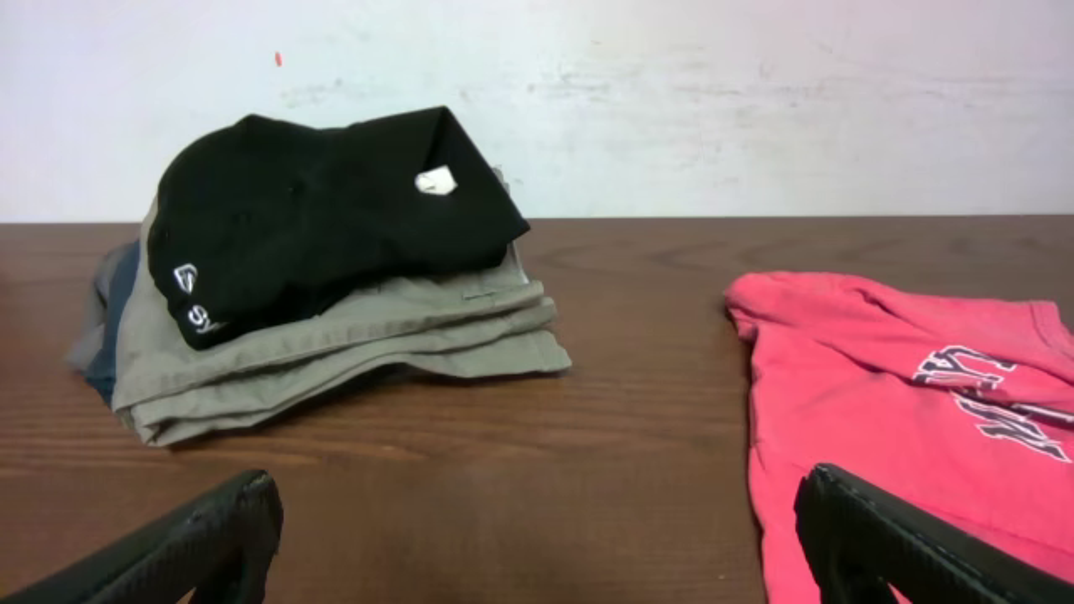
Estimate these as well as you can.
the khaki garment at (453, 326) distance from lens: 35.6 centimeters.
Euclidean the khaki garment at (453, 326)–the black garment at (296, 215): 11.9 centimeters.
estimated depth of the T-shirt at (912, 391): 36.0 centimeters.
the black garment at (296, 215) depth: 33.6 centimeters.
